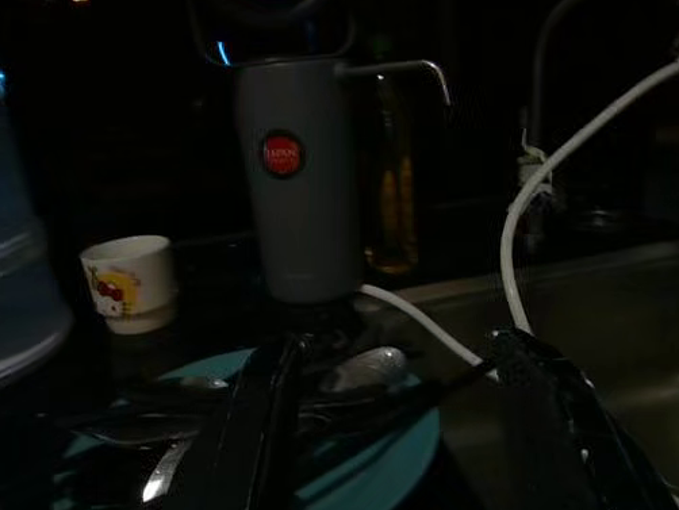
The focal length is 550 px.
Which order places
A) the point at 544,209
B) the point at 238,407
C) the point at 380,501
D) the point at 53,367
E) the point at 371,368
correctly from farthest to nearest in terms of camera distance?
the point at 544,209 → the point at 53,367 → the point at 371,368 → the point at 380,501 → the point at 238,407

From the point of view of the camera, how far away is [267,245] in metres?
0.590

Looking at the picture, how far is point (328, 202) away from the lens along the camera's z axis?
56.6cm

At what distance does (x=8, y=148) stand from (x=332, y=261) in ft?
1.028

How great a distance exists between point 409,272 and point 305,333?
19.1 centimetres

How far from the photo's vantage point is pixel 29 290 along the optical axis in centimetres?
51.5

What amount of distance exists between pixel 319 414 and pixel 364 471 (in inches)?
1.87

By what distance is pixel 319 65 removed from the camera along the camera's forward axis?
1.730ft

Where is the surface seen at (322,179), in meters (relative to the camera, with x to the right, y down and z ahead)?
(-0.016, -0.076, 0.557)

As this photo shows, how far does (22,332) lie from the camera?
20.08 inches

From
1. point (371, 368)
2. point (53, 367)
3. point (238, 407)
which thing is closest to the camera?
point (238, 407)

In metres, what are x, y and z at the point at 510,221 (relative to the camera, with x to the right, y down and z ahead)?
(0.168, -0.034, 0.540)

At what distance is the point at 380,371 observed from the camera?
0.365 metres

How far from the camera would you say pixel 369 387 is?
35.3 centimetres

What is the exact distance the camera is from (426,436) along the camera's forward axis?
0.310 meters

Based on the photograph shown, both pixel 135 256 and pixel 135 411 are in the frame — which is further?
pixel 135 256

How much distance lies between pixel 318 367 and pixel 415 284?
29.9cm

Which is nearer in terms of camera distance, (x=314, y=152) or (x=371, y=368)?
(x=371, y=368)

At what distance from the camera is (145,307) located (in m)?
0.553

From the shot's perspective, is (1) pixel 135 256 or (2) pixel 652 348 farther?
(2) pixel 652 348

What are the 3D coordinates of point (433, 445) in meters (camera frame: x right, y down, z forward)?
(0.051, 0.103, 0.296)

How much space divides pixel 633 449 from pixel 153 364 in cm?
48.0
